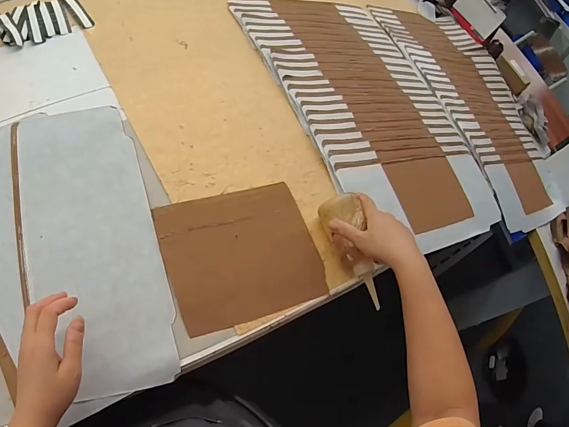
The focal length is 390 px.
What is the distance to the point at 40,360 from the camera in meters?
0.279

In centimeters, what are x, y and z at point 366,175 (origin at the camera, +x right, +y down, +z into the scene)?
(14.3, -6.5, 66.1)

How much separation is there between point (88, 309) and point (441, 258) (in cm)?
150.3

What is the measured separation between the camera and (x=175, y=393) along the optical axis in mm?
538

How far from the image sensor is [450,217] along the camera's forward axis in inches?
27.45

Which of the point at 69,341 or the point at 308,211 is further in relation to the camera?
the point at 308,211

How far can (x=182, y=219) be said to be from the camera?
50.8 centimetres

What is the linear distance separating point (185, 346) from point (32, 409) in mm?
202

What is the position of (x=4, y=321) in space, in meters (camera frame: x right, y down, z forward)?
(-0.324, 0.124, 0.360)

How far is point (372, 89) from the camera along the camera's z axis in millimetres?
782

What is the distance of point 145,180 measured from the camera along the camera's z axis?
517 millimetres

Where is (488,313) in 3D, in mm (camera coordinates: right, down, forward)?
(742, 307, 1213)

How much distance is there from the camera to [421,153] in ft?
2.433

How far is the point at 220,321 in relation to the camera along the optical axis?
459 mm

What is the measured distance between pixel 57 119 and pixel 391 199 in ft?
1.806

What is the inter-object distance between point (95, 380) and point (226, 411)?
0.662 feet

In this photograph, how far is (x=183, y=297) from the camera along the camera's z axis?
45.8cm

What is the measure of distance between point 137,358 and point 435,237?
52.1 centimetres

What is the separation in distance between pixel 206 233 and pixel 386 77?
578 mm
